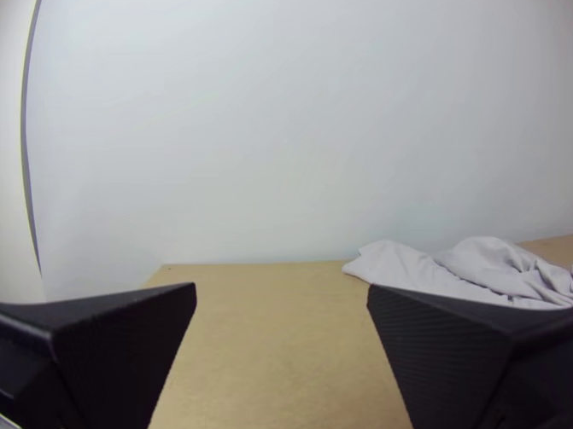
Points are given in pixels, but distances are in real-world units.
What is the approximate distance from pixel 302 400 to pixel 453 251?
0.455 meters

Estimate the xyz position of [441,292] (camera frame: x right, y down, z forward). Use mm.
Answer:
(239, 119, 399)

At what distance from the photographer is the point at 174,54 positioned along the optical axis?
0.485 m

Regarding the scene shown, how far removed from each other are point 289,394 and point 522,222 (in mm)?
730

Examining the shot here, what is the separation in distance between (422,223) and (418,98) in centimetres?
26.4

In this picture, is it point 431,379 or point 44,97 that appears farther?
point 44,97

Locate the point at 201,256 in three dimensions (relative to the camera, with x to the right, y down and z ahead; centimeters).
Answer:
(-17.0, 8.4, 57.5)

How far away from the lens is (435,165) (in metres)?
0.560

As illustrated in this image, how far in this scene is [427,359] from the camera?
66 mm

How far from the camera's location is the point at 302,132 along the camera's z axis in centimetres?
53.5

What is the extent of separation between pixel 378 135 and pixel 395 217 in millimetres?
171

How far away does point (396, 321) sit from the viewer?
85mm

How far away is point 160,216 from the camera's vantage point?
555mm

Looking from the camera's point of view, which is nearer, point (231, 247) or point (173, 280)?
point (173, 280)

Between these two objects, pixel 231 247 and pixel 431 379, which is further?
pixel 231 247

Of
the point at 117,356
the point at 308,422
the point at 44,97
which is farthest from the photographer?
the point at 44,97

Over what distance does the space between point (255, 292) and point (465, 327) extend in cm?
42.1

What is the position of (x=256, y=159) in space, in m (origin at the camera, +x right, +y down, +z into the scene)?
(-0.055, -0.103, 0.541)

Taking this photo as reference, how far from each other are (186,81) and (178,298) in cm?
52.2

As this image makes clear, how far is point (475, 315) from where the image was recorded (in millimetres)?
55

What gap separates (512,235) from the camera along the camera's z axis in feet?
1.967

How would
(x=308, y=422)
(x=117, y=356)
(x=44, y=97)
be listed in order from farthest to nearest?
(x=44, y=97) > (x=308, y=422) > (x=117, y=356)

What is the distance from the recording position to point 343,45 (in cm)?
49.8
